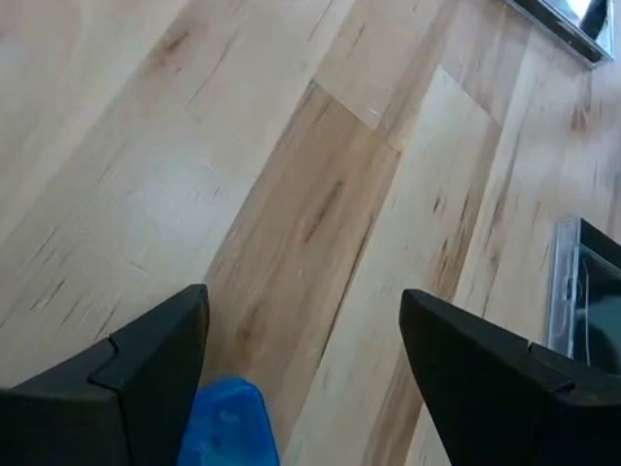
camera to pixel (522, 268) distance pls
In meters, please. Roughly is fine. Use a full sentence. Pixel (522, 268) sits 0.19 m from the camera.
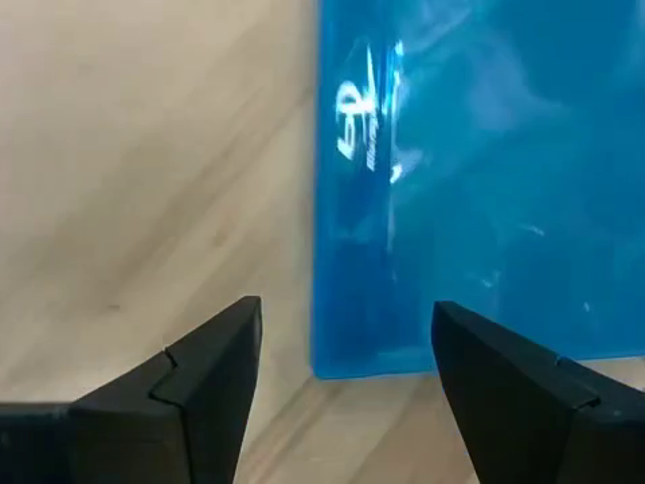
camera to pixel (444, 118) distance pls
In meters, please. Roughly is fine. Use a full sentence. Pixel (444, 118) sits 0.14 m from the camera.
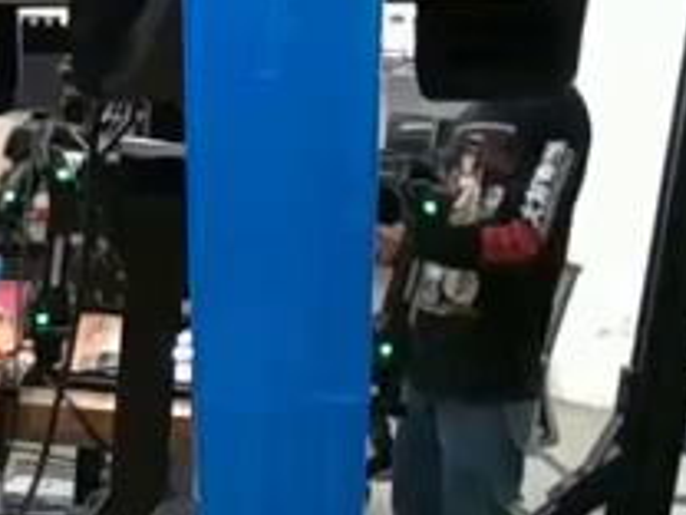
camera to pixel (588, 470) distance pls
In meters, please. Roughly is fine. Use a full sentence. Pixel (588, 470) sits 0.79 m from the camera.
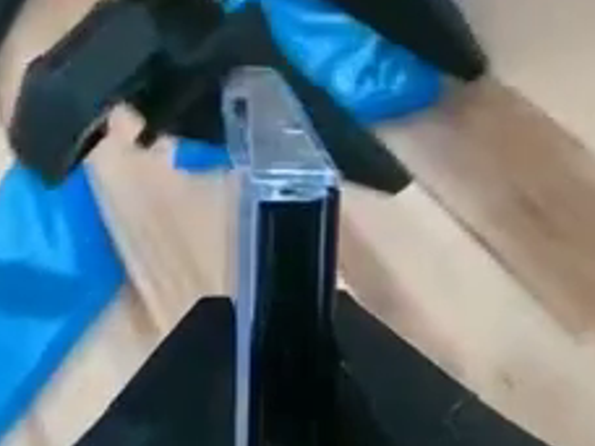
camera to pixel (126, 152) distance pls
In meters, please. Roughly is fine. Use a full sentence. Pixel (126, 152) sits 0.43 m from the camera.
